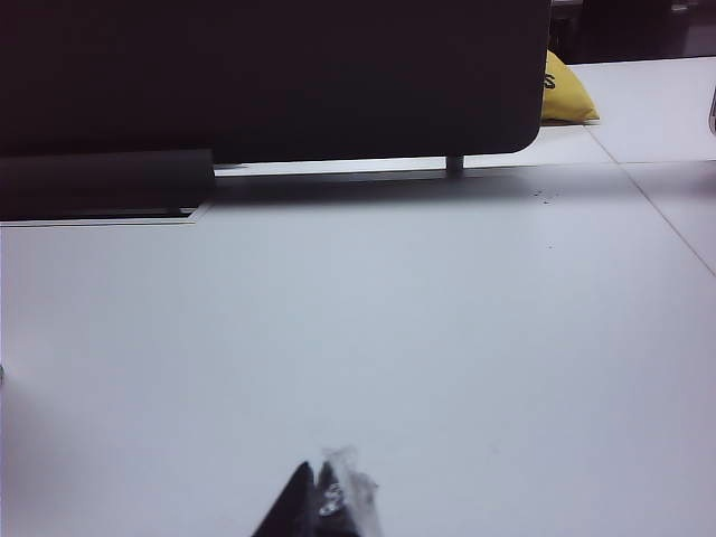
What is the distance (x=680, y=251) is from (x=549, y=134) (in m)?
0.388

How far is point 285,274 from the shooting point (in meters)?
0.470

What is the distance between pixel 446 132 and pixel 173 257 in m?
0.345

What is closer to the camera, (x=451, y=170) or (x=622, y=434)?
(x=622, y=434)

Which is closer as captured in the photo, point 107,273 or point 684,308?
point 684,308

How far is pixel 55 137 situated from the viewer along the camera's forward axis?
69.1cm

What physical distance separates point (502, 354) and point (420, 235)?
0.198 meters

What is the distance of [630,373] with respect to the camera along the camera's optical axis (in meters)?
0.326

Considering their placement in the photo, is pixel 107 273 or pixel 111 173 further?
pixel 111 173

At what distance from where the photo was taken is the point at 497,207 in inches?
22.30

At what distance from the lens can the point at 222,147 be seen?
0.665 meters

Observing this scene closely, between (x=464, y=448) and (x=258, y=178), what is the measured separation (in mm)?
529

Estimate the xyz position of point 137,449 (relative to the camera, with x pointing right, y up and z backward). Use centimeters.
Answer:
(-13.4, -10.7, -30.1)

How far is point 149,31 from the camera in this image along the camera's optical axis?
1.984 feet

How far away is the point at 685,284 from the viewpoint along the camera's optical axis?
408 mm

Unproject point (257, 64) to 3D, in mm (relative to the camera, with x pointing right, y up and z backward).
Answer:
(-126, 240, -606)

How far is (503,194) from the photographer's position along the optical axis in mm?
601

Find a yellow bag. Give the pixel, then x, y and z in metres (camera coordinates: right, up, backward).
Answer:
[565, 94], at (0.335, 0.288, -0.853)
